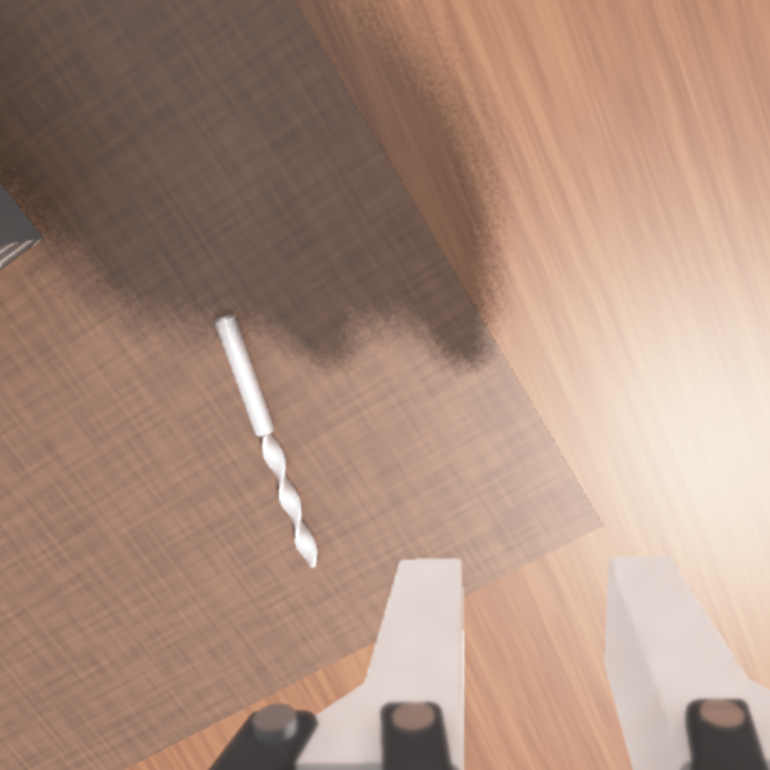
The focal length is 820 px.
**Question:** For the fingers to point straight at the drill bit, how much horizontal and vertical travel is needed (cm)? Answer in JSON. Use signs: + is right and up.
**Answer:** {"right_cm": -6.3, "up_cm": 0.2}

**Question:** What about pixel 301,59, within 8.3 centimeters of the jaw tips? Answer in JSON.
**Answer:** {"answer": false}

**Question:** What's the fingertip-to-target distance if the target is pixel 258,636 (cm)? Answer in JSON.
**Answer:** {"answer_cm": 13.0}

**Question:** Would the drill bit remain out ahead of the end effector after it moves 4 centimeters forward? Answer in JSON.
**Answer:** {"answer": true}

